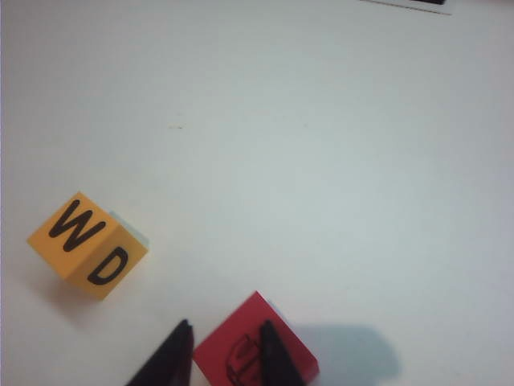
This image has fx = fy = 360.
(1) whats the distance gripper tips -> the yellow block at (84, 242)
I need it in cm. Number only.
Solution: 19.8
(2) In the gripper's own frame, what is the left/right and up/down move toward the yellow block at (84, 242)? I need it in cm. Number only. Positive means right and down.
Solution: (-11.8, 8.3)
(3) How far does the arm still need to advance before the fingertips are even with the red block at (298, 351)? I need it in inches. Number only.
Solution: 2.4
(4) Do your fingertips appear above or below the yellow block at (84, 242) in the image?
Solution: below
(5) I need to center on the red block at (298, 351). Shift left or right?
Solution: right
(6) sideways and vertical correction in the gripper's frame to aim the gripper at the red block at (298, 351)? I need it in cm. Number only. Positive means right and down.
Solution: (2.7, 9.4)
